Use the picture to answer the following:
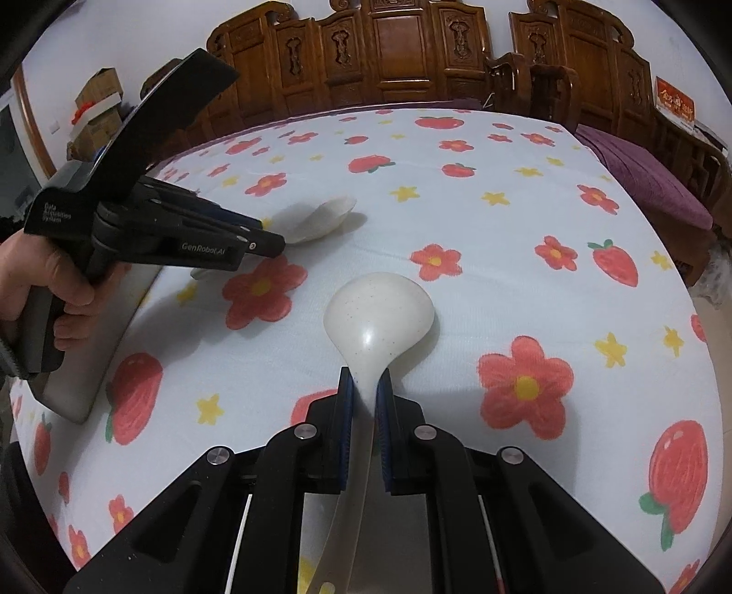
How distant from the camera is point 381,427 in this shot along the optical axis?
85mm

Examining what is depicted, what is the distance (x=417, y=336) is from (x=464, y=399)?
0.128 ft

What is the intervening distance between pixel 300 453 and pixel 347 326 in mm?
68

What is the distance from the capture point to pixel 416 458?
0.233 ft

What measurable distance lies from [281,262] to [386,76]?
3.610 ft

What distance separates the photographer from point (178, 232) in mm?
101

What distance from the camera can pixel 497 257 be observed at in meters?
0.176

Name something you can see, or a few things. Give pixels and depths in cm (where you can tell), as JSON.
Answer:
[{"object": "white cloth", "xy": [503, 238], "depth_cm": 18.6}, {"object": "purple cushion", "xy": [641, 178]}]

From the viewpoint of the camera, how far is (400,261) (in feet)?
0.612

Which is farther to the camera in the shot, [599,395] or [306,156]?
[306,156]

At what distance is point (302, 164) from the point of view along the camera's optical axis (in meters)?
0.324

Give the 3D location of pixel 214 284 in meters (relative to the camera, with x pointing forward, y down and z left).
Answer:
(0.206, -0.019, 0.122)

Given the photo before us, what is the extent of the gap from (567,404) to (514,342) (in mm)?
47

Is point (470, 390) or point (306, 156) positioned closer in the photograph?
point (470, 390)

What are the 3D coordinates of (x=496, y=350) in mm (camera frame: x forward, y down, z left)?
(137, 22, -70)

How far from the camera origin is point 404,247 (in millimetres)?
194

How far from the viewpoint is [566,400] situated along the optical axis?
0.365 feet

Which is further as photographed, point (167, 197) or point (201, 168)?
point (201, 168)
